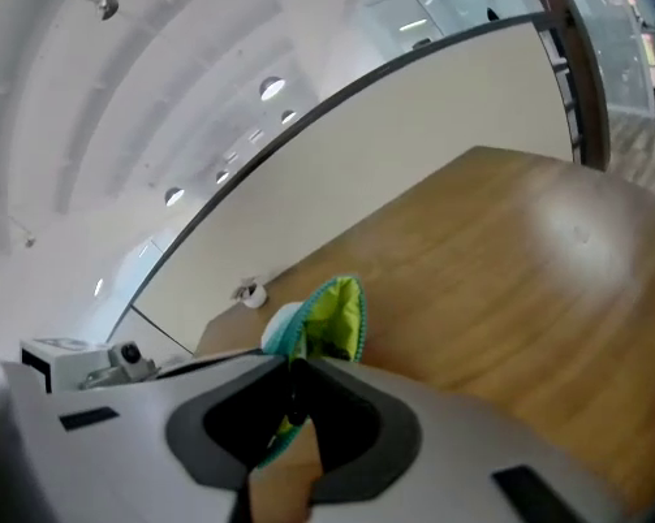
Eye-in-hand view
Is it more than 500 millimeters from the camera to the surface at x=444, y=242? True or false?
false

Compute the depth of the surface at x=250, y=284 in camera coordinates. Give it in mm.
450 millimeters

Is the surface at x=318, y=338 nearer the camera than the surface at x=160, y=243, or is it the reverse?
the surface at x=318, y=338

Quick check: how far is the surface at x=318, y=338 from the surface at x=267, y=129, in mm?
5300 millimeters

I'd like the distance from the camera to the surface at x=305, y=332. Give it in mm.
119 millimeters

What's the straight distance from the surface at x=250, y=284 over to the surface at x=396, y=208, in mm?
384 millimeters

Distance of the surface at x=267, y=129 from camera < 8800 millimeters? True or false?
true

